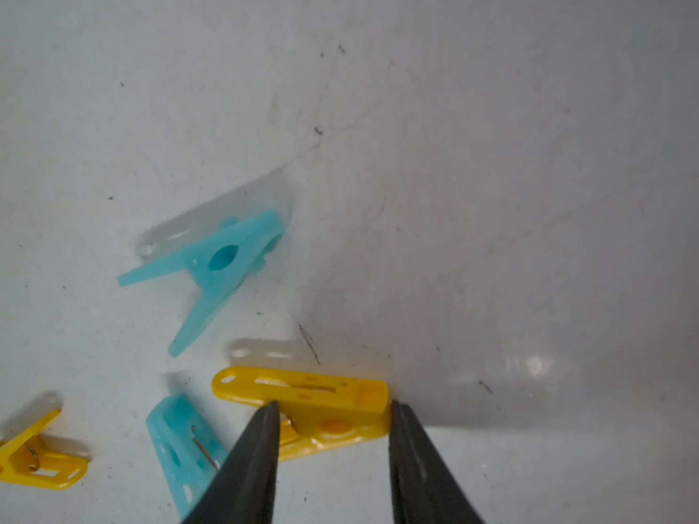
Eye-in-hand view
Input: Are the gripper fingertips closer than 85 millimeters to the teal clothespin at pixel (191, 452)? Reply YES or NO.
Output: YES
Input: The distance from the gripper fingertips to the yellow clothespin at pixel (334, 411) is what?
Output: 8 millimeters
